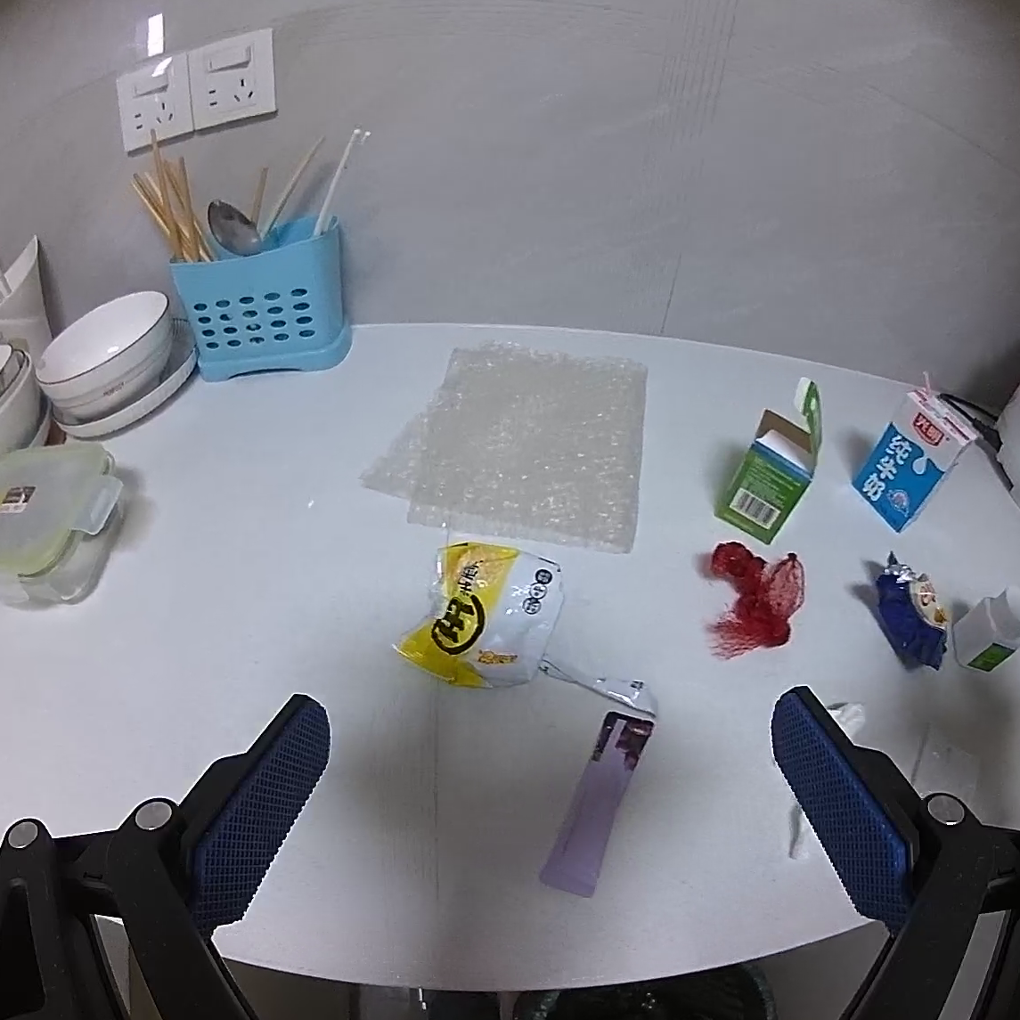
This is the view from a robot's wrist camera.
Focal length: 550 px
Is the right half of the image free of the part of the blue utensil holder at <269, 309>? Yes.
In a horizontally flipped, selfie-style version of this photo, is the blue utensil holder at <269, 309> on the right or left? Right.
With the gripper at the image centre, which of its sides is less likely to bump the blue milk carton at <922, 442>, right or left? Left.
